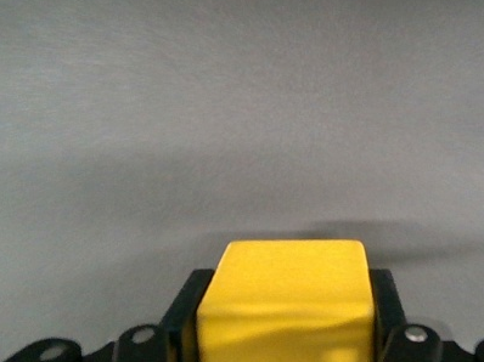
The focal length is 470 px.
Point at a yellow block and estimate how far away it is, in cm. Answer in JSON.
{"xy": [286, 311], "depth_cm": 12.6}
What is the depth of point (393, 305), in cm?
13.3
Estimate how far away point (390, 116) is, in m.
0.21
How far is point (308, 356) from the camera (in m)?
0.13
